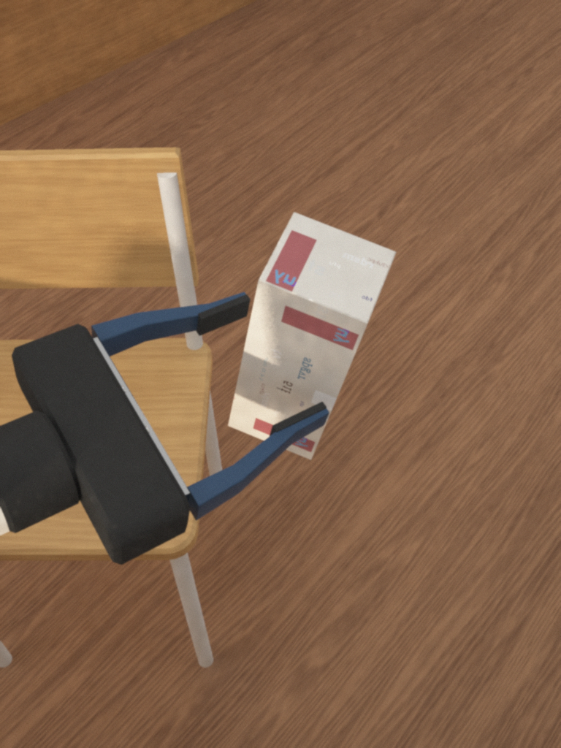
The spot at (329,386) and the spot at (144,119): how much farther off is the second one? Use a full sentence.

Measured from the camera, the spot at (144,119) sits behind the spot at (329,386) by 2.126 meters.

The spot at (273,443) and the spot at (509,240): how much farther off is the second one? Use a full sentence.

Measured from the camera, the spot at (509,240) sits behind the spot at (273,443) by 1.722 meters.

The spot at (78,437) and the spot at (466,456): how much farther off is the second one? Use a full sentence.

Measured from the camera, the spot at (466,456) sits behind the spot at (78,437) by 1.309 meters.

The box at (306,326) and the spot at (195,740): how much farther off is the second one? Use a full sentence.

Measured from the camera, the spot at (195,740) sits behind the box at (306,326) by 0.927 meters.

Estimate the real-world distance between the box at (306,326) and the spot at (195,740). Use a full sentence.

The vector from the box at (306,326) to the spot at (195,740) has a length of 1.158 meters.

How long would a straight line from the spot at (273,443) to the spot at (329,386) be? Use a full sentence.

The distance separating the spot at (273,443) and the spot at (329,386) is roughly 0.059 meters.

